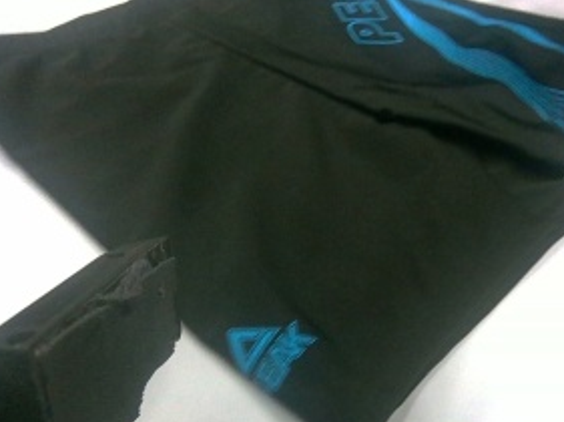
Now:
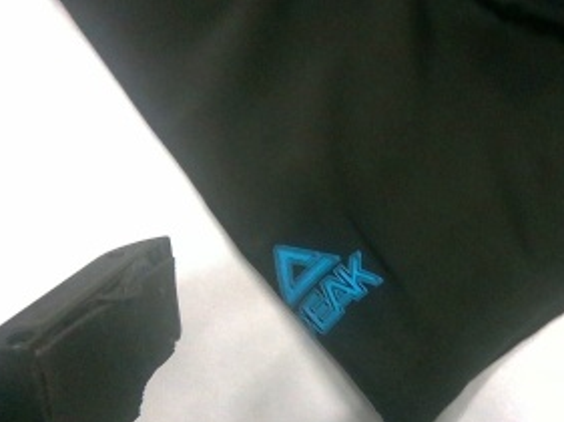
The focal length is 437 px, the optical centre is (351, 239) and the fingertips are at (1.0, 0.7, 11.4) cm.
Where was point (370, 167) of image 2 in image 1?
[294, 253]
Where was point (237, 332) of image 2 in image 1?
[204, 406]
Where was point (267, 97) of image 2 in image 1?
[203, 212]
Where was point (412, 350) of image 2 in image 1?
[348, 388]
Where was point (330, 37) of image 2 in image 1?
[246, 155]
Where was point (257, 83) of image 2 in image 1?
[193, 202]
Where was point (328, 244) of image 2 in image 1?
[269, 320]
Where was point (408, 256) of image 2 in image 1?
[334, 316]
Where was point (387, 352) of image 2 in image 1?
[328, 393]
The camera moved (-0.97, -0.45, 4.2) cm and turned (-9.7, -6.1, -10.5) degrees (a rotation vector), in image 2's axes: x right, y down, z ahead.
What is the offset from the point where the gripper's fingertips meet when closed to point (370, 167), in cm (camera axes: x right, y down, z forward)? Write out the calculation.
Same point in image 1: (294, 253)
Lens distortion: small
With the camera's turn undone = (294, 253) rotated by (9.7, 6.1, 10.5) degrees = (346, 173)
Parallax in x = 346 − 370 = -24 px
Pixels from centre = 346 − 351 = -5 px
Depth = (focal length × move right − pixels from centre × move ahead) ÷ parallax = (437 × (-0.97) − (-5) × 4.2) ÷ (-24) = (-423.89 − (-21)) ÷ (-24) = -402.89 ÷ (-24) = 16.8 cm
Right of the camera = (x − centre x) × depth ÷ focal length = (370 − 351) × 16.8 ÷ 437 = 0.7 cm
Down from the camera = (y − centre y) × depth ÷ focal length = (167 − 239) × 16.8 ÷ 437 = -2.8 cm
From the fingertips = (right, down, depth) − fingertips = (0.7, -2.8, 16.8) − (1.0, 0.7, 11.4) = (-0.3, -3.5, 5.4) cm
Between the fingers? no
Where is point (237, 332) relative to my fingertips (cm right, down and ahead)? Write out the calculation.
Same point in image 1: (204, 406)
Lens distortion: small
With the camera's turn undone = (204, 406) rotated by (9.7, 6.1, 10.5) degrees = (240, 299)
Parallax in y = 299 − 332 = -33 px
Pixels from centre = 299 − 239 = 60 px
Depth = (focal length × move down − pixels from centre × move ahead) ÷ parallax = (437 × (-0.45) − 60 × 4.2) ÷ (-33) = (-196.65 − 252) ÷ (-33) = -448.65 ÷ (-33) = 13.6 cm
Right of the camera = (x − centre x) × depth ÷ focal length = (237 − 351) × 13.6 ÷ 437 = -3.5 cm
Down from the camera = (y − centre y) × depth ÷ focal length = (332 − 239) × 13.6 ÷ 437 = 2.9 cm
From the fingertips = (right, down, depth) − fingertips = (-3.5, 2.9, 13.6) − (1.0, 0.7, 11.4) = (-4.5, 2.2, 2.2) cm
Between the fingers? no
